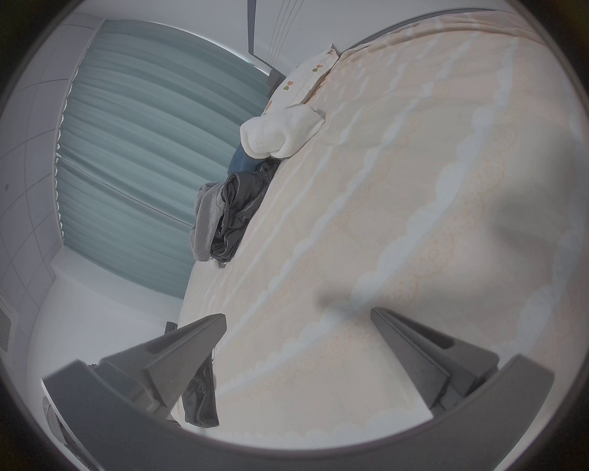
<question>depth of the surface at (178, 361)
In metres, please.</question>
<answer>About 0.045 m.</answer>
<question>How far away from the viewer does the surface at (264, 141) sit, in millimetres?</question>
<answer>Around 285 mm.</answer>
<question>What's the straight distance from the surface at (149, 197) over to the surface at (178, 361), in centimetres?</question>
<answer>The distance is about 202.8 cm.</answer>
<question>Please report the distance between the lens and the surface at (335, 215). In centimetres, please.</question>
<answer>It's about 14.4 cm away.</answer>
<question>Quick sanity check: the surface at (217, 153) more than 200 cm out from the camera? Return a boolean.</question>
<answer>False</answer>
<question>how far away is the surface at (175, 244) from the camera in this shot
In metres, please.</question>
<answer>Approximately 1.727 m.</answer>
